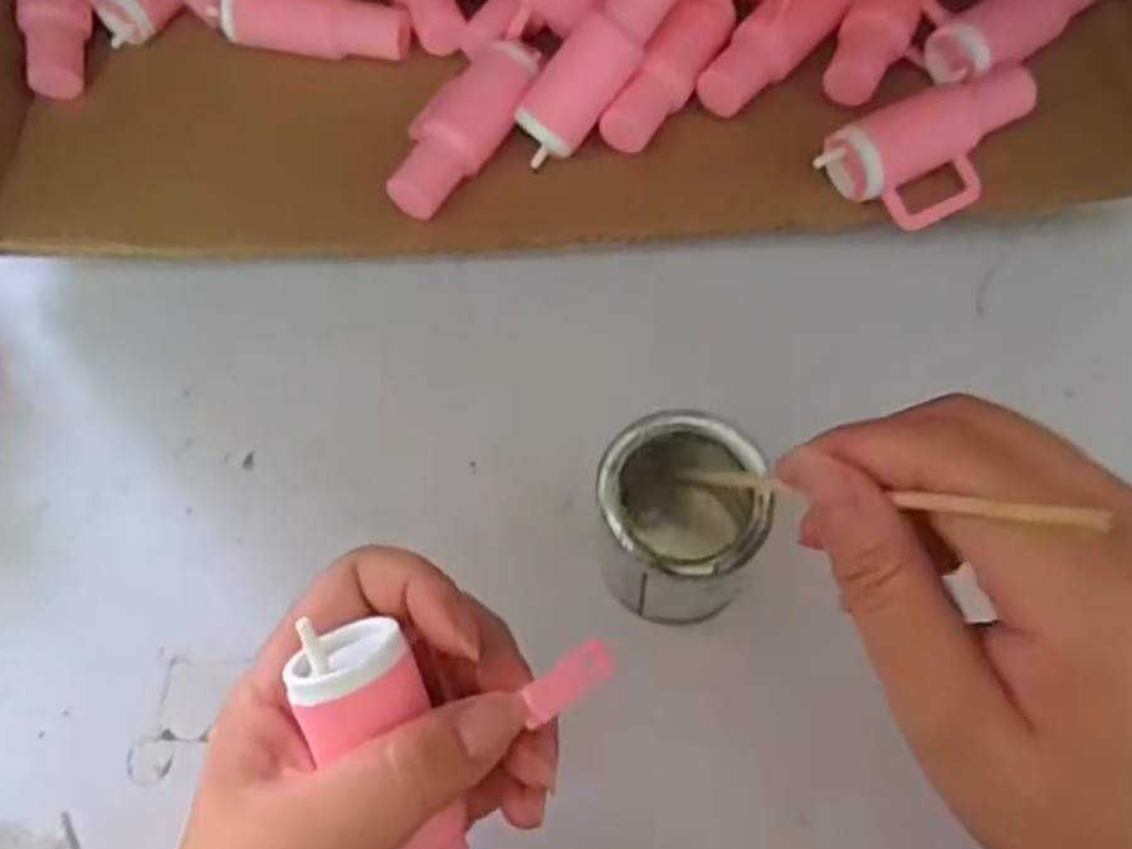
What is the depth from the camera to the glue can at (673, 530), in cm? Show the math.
Edge pixels: (684, 409), (684, 625)
Physical size across the line of sight ≈ 6.9 cm
Size in the image = 625 - 409 = 216 px
Focal length ≈ 890 px
Distance = focal length × physical size / size in the image = 890 × 6.9 / 216 = 28.4 cm
